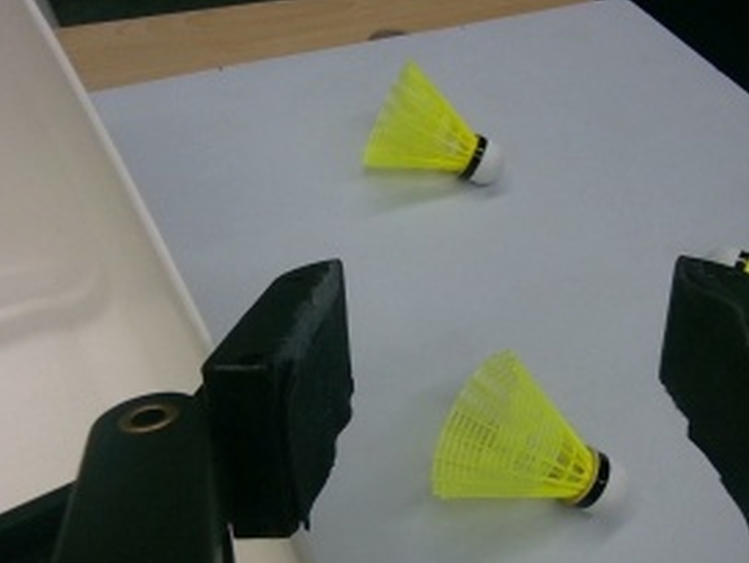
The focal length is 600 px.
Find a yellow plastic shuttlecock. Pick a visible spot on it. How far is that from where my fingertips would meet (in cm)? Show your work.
Where the fingertips would meet: at (492, 301), depth ≈ 10.8 cm
Yellow plastic shuttlecock: at (423, 138), depth ≈ 33.7 cm
Ahead = object depth − fingertip depth = 33.7 − 10.8 = 22.9 cm
Right of the fingertips ≈ -2.9 cm
Down from the fingertips ≈ -10.2 cm
Total distance = √(ahead² + right² + down²) = √(22.9² + (-2.9)² + (-10.2)²) = 25.2 cm
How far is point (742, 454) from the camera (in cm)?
8.6
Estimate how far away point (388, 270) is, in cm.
31.9
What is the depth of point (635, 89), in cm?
48.4
